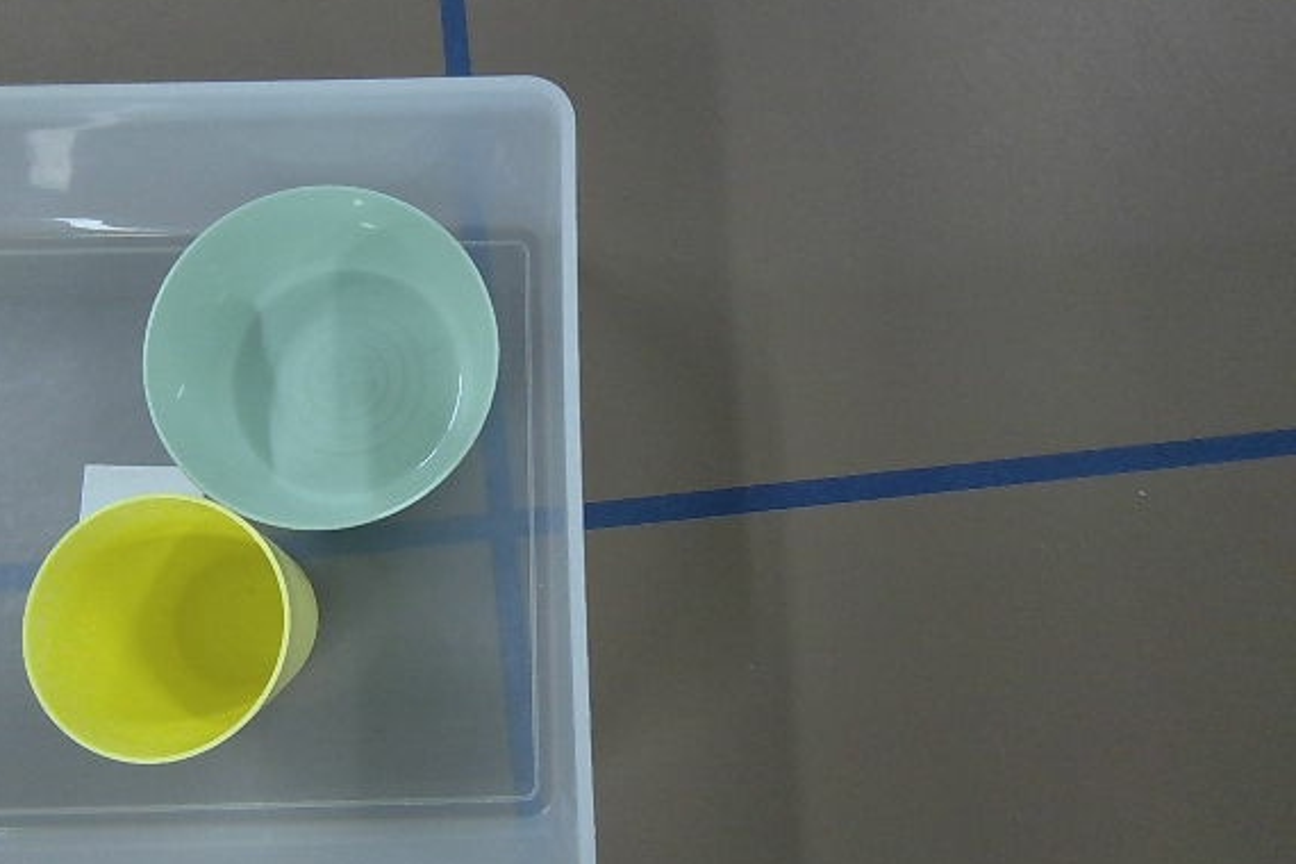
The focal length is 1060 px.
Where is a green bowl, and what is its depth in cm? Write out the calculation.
Location: (324, 328)
Endpoints: (144, 358), (496, 358)
Size in pixels = 496 - 144 = 352 px
True size ~ 12.3 cm
Depth = focal length * true size / size in pixels = 1060 * 12.3 / 352 = 37.0 cm
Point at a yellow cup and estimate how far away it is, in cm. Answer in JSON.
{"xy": [167, 619], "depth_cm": 37.4}
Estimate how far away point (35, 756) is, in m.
0.376
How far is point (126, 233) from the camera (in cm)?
40.4
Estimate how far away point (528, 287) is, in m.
0.407
